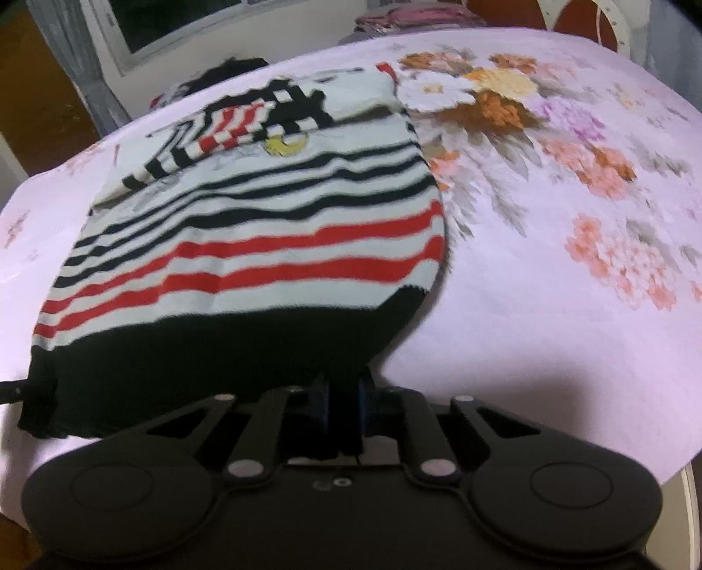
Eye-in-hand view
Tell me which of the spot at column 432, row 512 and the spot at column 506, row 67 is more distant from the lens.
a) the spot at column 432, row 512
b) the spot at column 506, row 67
b
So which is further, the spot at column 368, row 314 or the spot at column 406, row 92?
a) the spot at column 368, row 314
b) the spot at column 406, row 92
b
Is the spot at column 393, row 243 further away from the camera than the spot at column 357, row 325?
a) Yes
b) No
a
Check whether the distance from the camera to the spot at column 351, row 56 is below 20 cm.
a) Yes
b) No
b
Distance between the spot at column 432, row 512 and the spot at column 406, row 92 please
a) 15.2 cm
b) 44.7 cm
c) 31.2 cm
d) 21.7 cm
b
